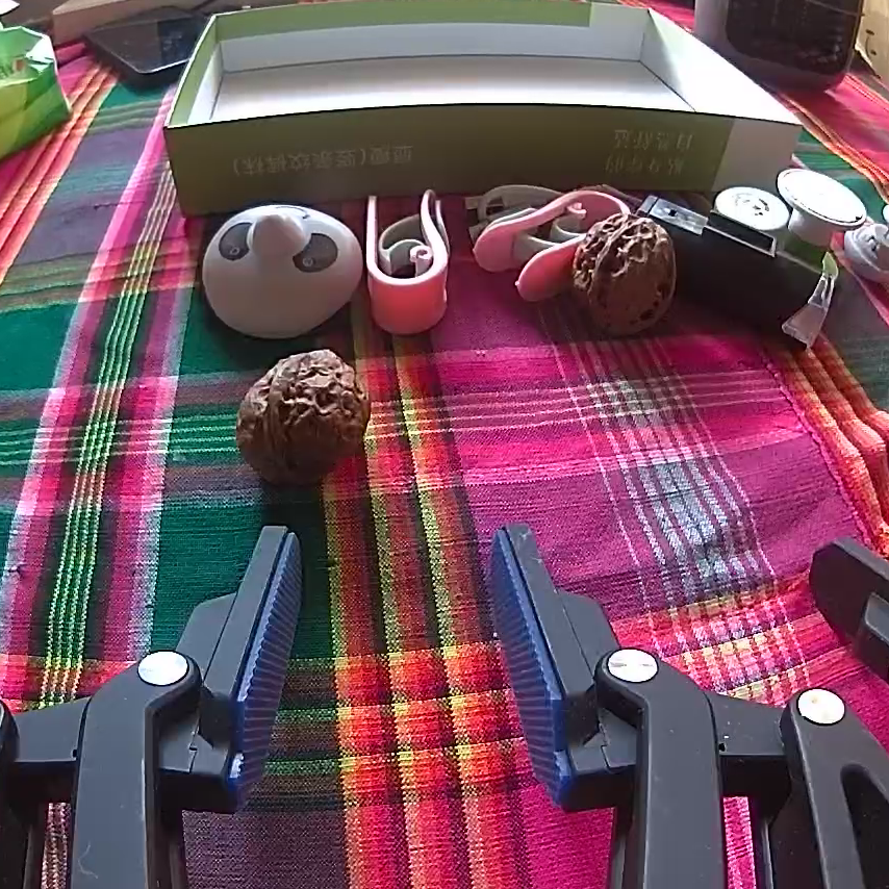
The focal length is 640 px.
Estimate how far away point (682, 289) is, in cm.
17.9
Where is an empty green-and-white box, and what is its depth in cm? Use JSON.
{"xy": [447, 160], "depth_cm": 20.6}
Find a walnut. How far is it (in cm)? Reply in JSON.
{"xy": [624, 275], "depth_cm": 15.5}
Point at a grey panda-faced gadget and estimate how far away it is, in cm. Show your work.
Position in the image: (280, 265)
Opposite edges: (282, 204), (282, 339)
Span in pixels = 339 - 204 = 135 px
Actual span ≈ 3.6 cm
Depth = focal length * actual span / span in pixels = 640 * 3.6 / 135 = 17.1 cm
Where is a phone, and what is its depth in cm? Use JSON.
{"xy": [145, 42], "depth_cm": 33.9}
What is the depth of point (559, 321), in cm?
17.5
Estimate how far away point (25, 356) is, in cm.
17.0
